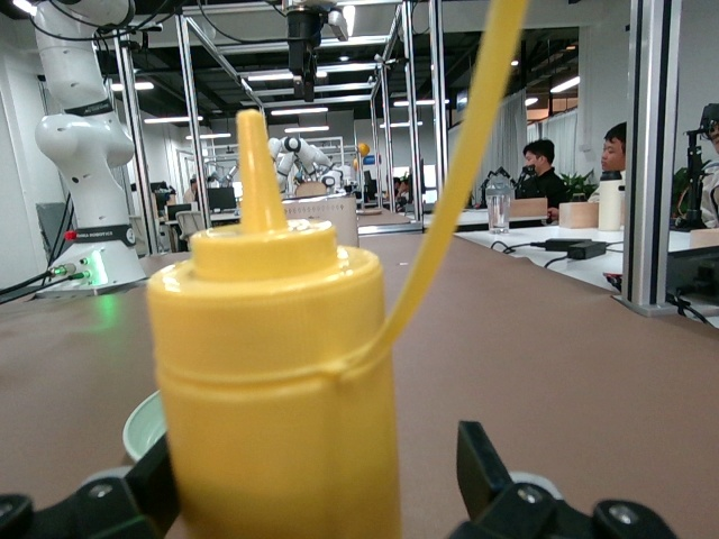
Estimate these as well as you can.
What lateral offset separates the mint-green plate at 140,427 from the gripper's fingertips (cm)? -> 15.5 centimeters left
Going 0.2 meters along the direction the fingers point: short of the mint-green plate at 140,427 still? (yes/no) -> No
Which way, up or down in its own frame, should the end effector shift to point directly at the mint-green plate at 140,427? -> Down
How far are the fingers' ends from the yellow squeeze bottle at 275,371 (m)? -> 0.084 meters
